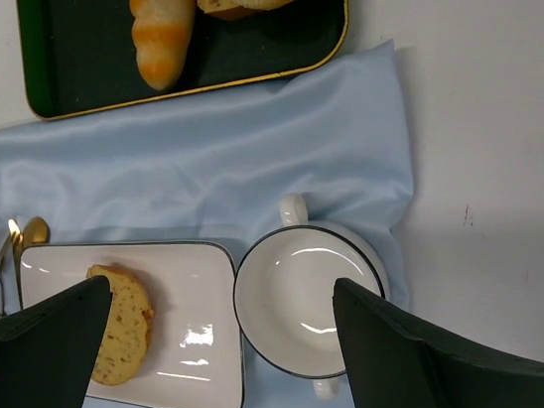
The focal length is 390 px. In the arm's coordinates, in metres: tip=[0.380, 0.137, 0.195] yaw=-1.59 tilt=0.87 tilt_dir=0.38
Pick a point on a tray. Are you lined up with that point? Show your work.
Tray: pixel (77, 45)
Spot straight below the gripper: (310, 247)
Gap right in the picture ≈ -0.241 m
Gap up in the picture ≈ 0.185 m
Picture right, in the arm's axes = (cos(yaw), sin(yaw)) = (cos(-1.59), sin(-1.59)) = (-0.019, -1.000)
Picture up, in the arm's axes = (-sin(yaw), cos(yaw)) = (1.000, -0.019)
Move = gap right × picture right + gap up × picture up = -0.241 × (-0.019, -1.000) + 0.185 × (1.000, -0.019) = (0.190, 0.237) m
Target = tip + move = (0.380, 0.137) + (0.190, 0.237) = (0.570, 0.374) m
Length of the move = √(0.190² + 0.237²) = 0.304 m
Lined up (within 0.02 m)? 0.304 ≥ 0.02, so no
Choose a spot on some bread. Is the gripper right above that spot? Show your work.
Bread: pixel (123, 347)
Spot straight below the gripper: (310, 247)
Gap right in the picture ≈ -0.170 m
Gap up in the picture ≈ -0.102 m
Picture right, in the arm's axes = (cos(yaw), sin(yaw)) = (cos(-1.59), sin(-1.59)) = (-0.019, -1.000)
Picture up, in the arm's axes = (-sin(yaw), cos(yaw)) = (1.000, -0.019)
Move = gap right × picture right + gap up × picture up = -0.170 × (-0.019, -1.000) + (-0.102) × (1.000, -0.019) = (-0.099, 0.172) m
Target = tip + move = (0.380, 0.137) + (-0.099, 0.172) = (0.281, 0.309) m
Length of the move = √((-0.099)² + 0.172²) = 0.198 m
Lined up (within 0.02 m)? 0.198 ≥ 0.02, so no
